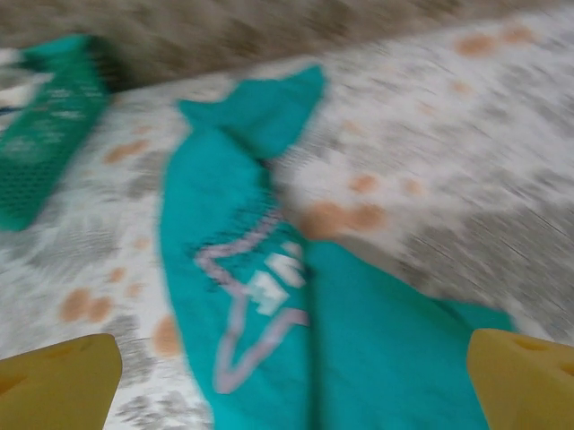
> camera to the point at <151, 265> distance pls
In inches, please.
15 inches or so.
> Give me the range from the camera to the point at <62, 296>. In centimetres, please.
Close to 40 centimetres.
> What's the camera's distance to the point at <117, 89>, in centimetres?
It's 68 centimetres away.
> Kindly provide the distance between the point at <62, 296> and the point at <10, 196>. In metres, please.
My estimate is 0.18 metres.
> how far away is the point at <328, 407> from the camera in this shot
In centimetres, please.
23 centimetres from the camera.
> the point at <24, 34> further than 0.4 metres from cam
yes
